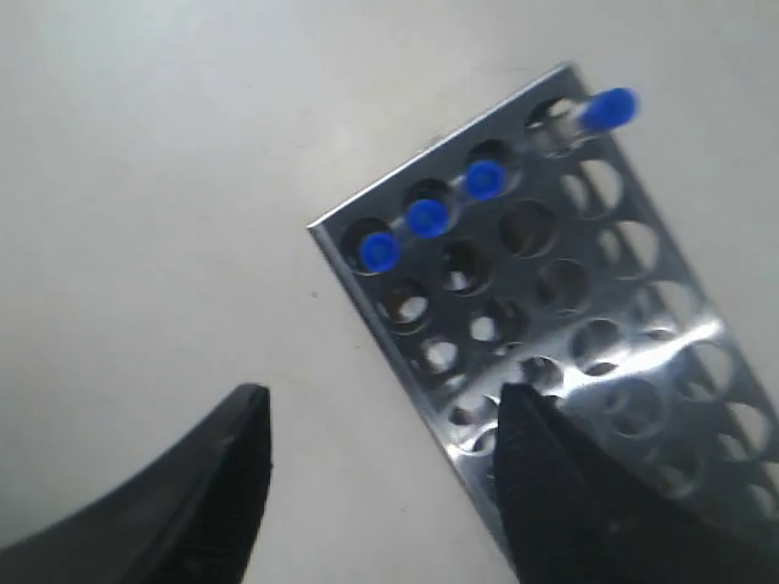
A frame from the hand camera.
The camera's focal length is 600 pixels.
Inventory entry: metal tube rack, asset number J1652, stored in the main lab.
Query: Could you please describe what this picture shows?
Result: A shiny metal rack with rows of round holes sits on a pale surface, with four blue-topped tubes along one end and two dark gripper fingers at the bottom of the view.
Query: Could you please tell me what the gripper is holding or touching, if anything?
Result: Nothing that can be seen.
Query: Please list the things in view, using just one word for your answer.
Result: Rack, tubes, gripper, and surface, though one word can't list them all.
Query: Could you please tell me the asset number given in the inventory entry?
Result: The asset number is J1652.
